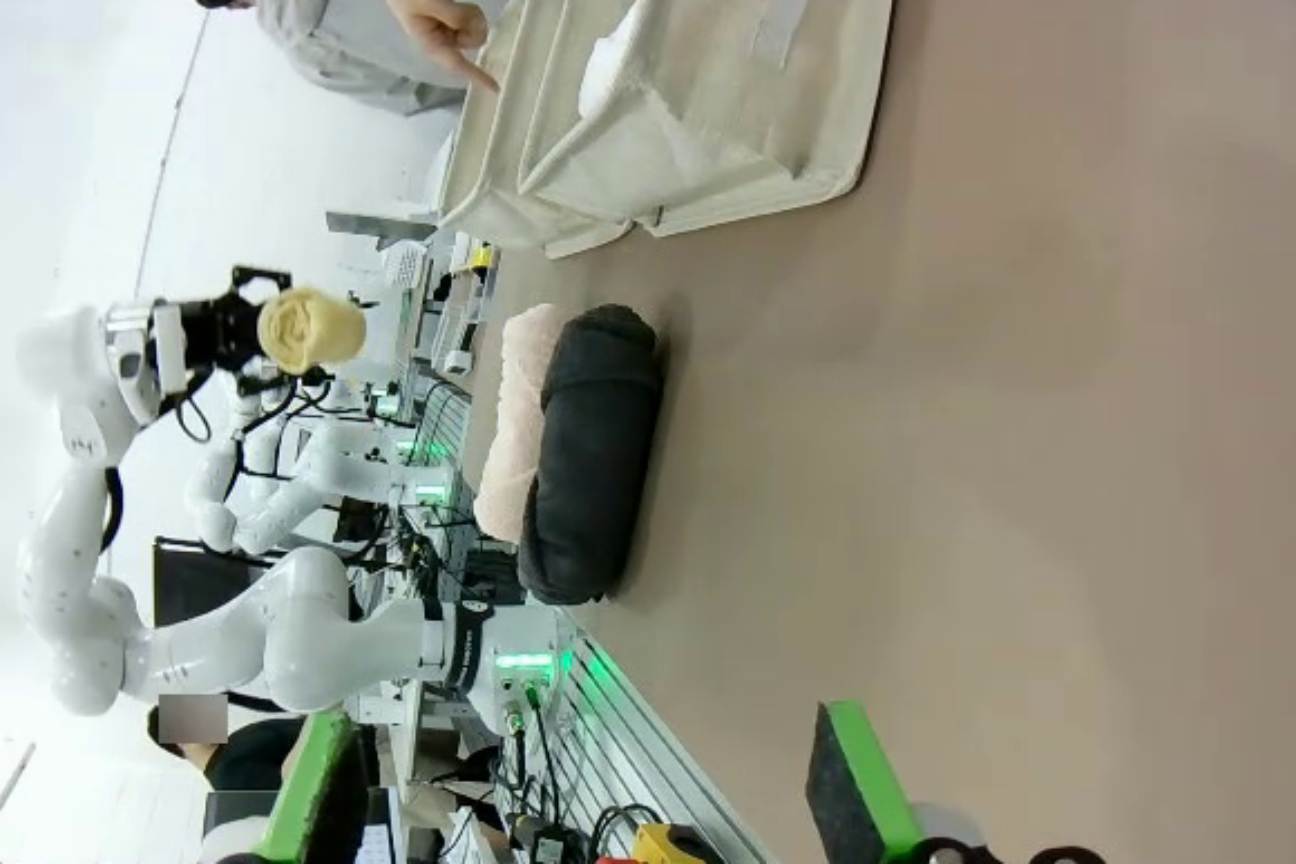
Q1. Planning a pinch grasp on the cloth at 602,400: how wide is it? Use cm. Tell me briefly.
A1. The true width of the cloth at 602,400 is 7.5 cm.

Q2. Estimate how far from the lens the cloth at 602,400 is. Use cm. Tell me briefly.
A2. The estimated depth of the cloth at 602,400 from the camera is 53.8 cm.

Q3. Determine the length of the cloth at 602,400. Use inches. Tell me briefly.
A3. The span of the cloth at 602,400 along its longest direction is 8.4 in.

